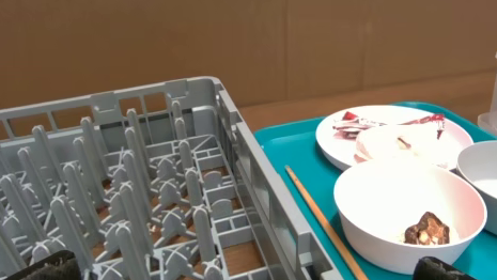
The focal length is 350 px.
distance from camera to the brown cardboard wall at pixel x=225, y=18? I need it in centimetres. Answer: 54.8 centimetres.
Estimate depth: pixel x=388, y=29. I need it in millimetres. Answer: 603 millimetres.
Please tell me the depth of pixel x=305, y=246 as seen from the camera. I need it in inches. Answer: 7.6 inches.
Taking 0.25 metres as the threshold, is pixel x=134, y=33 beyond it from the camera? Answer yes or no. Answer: Yes.
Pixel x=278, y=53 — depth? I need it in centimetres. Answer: 59.0 centimetres.
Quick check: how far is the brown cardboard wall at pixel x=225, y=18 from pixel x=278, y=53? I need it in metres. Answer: 0.106 metres.
